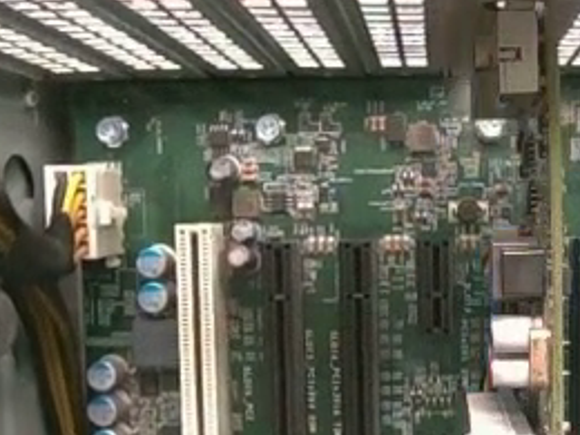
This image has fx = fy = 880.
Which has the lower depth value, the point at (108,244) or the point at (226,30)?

point at (226,30)

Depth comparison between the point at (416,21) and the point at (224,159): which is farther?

point at (224,159)

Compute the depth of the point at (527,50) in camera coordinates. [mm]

133

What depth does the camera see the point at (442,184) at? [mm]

233

